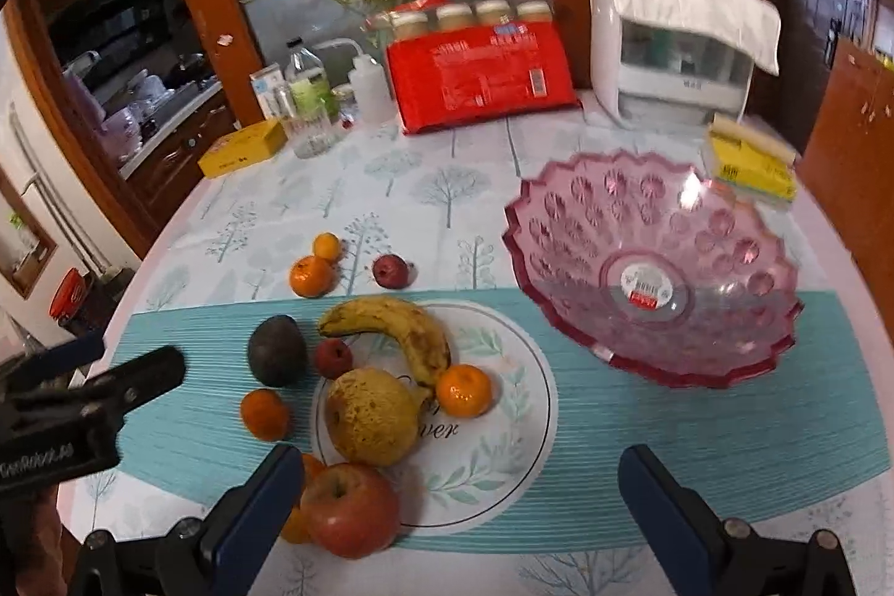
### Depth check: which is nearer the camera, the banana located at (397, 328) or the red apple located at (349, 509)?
red apple

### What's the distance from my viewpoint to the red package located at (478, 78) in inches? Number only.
18.5

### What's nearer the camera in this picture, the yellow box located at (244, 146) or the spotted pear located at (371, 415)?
spotted pear

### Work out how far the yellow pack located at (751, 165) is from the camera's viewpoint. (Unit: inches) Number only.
13.9

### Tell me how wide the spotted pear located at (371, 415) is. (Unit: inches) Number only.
2.8

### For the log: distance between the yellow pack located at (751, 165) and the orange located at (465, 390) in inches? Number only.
18.7

